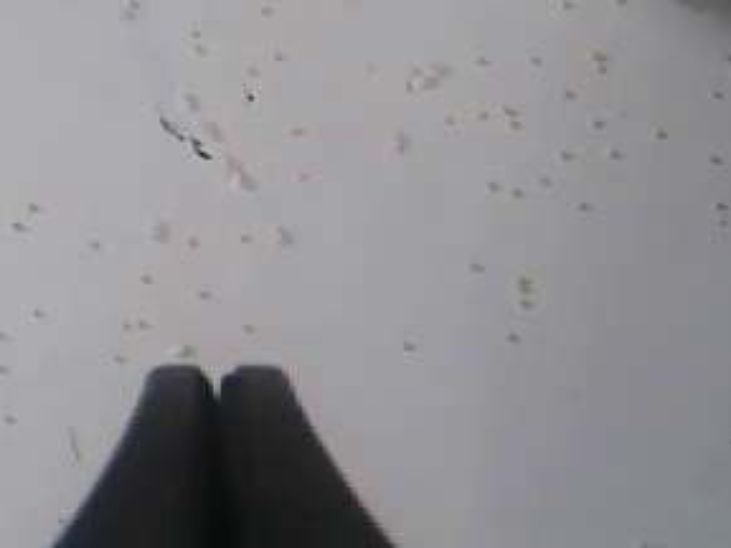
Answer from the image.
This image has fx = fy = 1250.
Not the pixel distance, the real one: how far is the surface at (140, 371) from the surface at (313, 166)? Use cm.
Around 5.8 cm, point to point.

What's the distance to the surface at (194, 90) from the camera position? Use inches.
Roughly 10.6 in from the viewpoint.

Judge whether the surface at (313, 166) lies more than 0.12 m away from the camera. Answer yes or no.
Yes.

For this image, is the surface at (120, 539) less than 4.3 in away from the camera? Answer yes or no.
Yes.

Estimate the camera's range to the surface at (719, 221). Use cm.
I'd estimate 27.8 cm.

